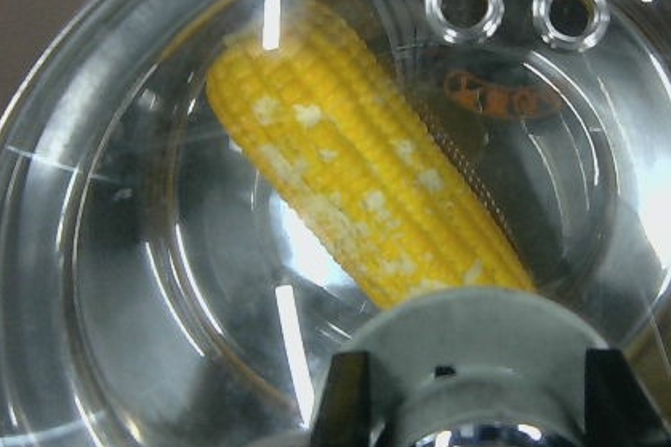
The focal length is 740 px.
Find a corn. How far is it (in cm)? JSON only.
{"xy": [309, 108], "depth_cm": 20.6}
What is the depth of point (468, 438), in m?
0.129
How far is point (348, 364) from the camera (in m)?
0.148
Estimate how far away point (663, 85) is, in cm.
24.3
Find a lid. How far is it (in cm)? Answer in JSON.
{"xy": [502, 60], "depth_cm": 25.7}
